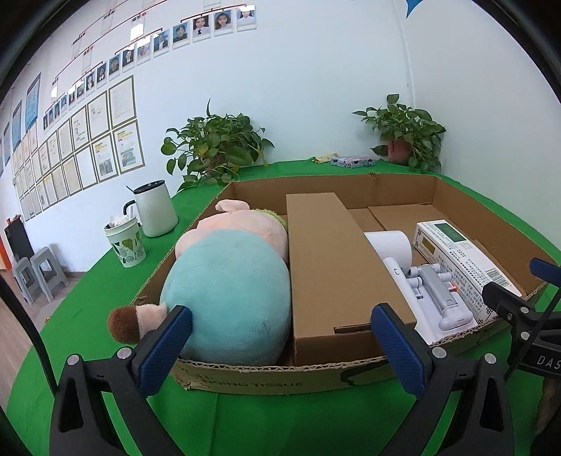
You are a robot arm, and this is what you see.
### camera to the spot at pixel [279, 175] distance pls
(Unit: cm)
79.3 cm

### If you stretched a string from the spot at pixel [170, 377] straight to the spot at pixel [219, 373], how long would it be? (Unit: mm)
86 mm

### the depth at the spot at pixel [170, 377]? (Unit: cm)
14.5 cm

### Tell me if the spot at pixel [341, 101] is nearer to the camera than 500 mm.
Nope

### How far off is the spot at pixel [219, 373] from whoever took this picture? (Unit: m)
0.105 m

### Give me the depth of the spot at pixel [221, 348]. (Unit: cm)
10.3 cm

